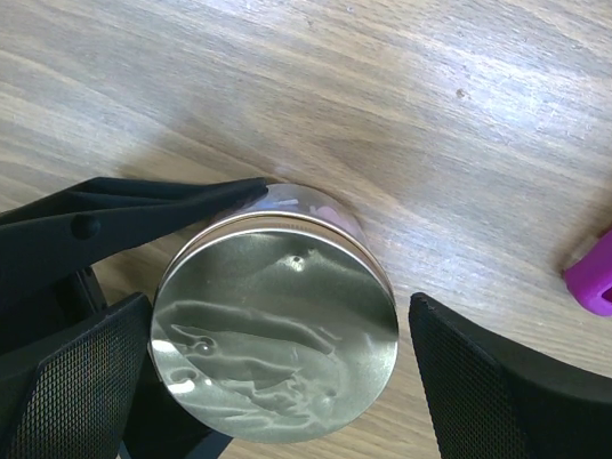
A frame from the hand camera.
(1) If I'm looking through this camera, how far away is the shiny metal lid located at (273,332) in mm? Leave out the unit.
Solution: 148
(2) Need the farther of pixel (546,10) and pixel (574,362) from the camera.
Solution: pixel (574,362)
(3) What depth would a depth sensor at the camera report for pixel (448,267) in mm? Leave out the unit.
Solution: 218
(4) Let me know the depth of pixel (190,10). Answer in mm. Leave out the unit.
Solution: 185
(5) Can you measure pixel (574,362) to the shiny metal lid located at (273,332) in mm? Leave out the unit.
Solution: 176
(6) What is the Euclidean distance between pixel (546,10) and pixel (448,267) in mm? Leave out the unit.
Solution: 114
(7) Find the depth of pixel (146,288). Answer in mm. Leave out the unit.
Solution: 231
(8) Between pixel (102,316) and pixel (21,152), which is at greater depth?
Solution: pixel (21,152)
